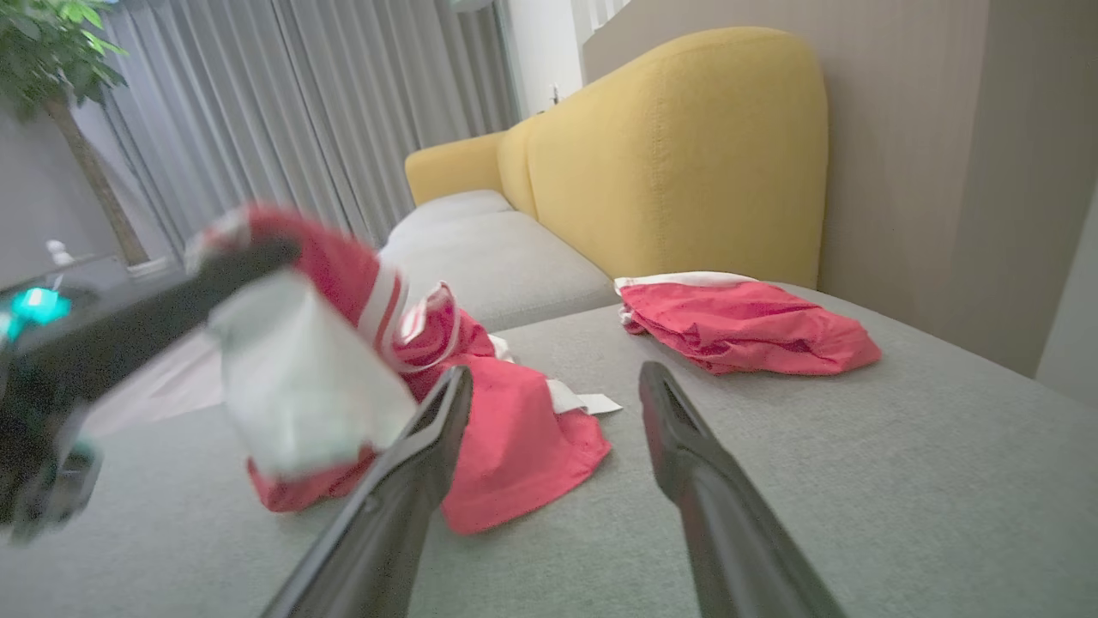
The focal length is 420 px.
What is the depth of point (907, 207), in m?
0.57
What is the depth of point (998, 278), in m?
0.55
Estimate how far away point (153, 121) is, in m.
2.93
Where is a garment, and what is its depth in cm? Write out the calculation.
Pixel: (726, 318)
Opposite edges: (623, 324), (859, 324)
Apparent size = 859 - 623 = 236 px
Real size ≈ 20.1 cm
Depth = focal length × real size / apparent size = 420 × 20.1 / 236 = 35.8 cm
